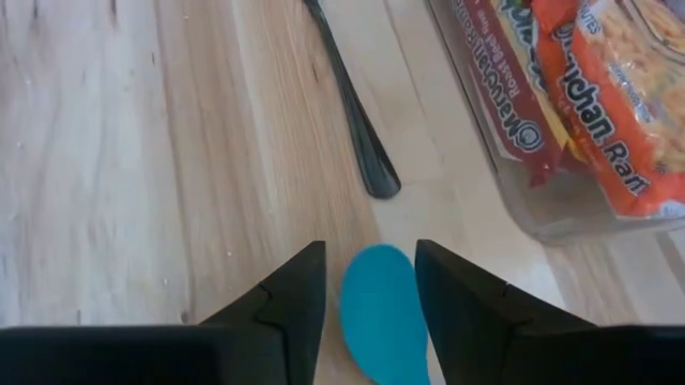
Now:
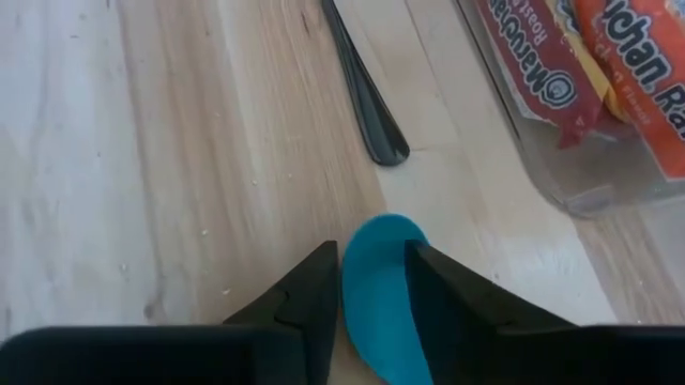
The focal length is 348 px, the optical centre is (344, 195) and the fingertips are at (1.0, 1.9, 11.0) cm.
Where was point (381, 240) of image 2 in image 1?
[377, 265]
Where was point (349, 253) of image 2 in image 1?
[349, 275]
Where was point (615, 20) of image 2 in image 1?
[572, 85]
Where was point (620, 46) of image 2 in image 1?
[576, 106]
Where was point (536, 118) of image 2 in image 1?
[512, 158]
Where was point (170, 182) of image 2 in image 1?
[202, 210]
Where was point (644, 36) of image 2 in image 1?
[594, 100]
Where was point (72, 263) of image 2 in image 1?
[126, 277]
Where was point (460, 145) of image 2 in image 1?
[446, 180]
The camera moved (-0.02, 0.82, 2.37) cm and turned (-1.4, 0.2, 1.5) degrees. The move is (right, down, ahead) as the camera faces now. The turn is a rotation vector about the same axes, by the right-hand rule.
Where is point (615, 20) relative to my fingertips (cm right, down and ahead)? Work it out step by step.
In image 1: (572, 85)
Lens distortion: small
Corrected for the turn = (572, 85) rotated by (1.4, -0.2, -1.5) degrees = (569, 70)
Shift in y = 70 - 20 = 50 px
Pixels from centre = 70 - 195 = -125 px
Depth = (focal length × move down - pixels from centre × move ahead) / shift = (348 × 0.82 - (-125) × 2.37) / 50 = (285.36 - (-296.25)) / 50 = 581.61 / 50 = 11.6 cm
Right of the camera ≈ 9.2 cm
Down from the camera ≈ -5.9 cm
From the fingertips = (right, down, depth) - fingertips = (9.2, -5.9, 11.6) - (1.0, 1.9, 11.0) = (8.2, -7.8, 0.6) cm
Would closing now pinch that exact spot? no
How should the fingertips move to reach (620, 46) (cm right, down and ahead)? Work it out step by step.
In image 1: (576, 106)
Lens distortion: small
Corrected for the turn = (576, 106) rotated by (1.4, -0.2, -1.5) degrees = (573, 91)
Shift in x = 573 - 620 = -47 px
Pixels from centre = 573 - 344 = 229 px
Depth = (focal length × move right - pixels from centre × move ahead) / shift = (348 × (-0.02) - 229 × 2.37) / (-47) = (-6.96 - 542.73) / (-47) = -549.69 / (-47) = 11.7 cm
Right of the camera ≈ 9.4 cm
Down from the camera ≈ -5.1 cm
From the fingertips = (right, down, depth) - fingertips = (9.4, -5.1, 11.7) - (1.0, 1.9, 11.0) = (8.4, -7.0, 0.7) cm
Would closing now pinch that exact spot? no
